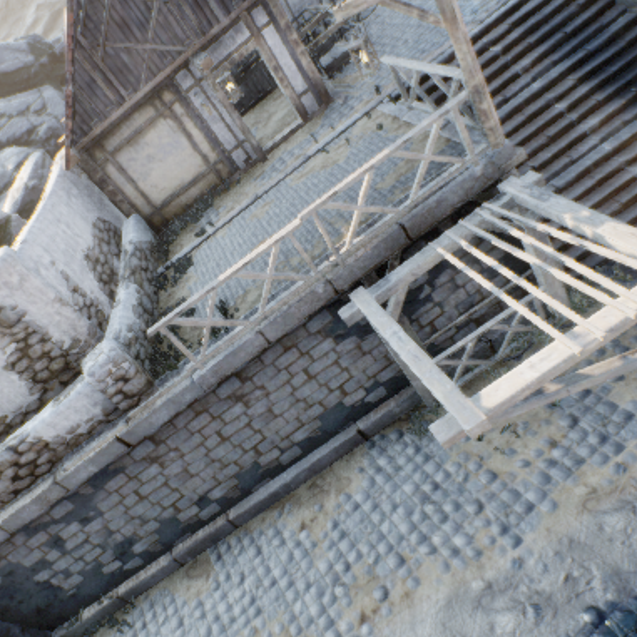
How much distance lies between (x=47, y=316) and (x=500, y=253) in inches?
314

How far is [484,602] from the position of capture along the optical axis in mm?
7826

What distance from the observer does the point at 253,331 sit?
897cm

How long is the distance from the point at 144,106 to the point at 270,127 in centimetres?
391

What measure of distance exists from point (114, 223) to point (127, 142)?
1.96 metres

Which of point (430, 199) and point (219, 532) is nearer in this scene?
point (430, 199)

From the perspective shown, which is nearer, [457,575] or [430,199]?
[457,575]

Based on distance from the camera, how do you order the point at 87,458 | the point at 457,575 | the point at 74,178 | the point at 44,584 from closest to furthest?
1. the point at 457,575
2. the point at 87,458
3. the point at 44,584
4. the point at 74,178

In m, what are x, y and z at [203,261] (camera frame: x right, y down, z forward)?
(-2.61, -1.25, 11.65)

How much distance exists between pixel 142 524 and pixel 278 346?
4544mm

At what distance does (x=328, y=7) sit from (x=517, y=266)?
10124 mm

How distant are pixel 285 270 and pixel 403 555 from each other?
516 cm

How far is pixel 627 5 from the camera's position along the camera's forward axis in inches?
457

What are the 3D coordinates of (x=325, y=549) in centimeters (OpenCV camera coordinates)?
(6, 407, 944)

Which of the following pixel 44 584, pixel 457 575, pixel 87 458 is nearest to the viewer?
pixel 457 575

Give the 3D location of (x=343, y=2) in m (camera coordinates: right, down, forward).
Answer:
(0.30, -4.49, 7.84)

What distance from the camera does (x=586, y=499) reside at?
8.16 m

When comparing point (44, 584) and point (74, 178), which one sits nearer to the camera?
point (44, 584)

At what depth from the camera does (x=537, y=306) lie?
9938mm

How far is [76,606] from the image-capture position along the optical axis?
34.3ft

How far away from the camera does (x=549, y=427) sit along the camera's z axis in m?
9.11

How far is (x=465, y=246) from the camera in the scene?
320 inches

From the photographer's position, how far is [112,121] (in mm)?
11677
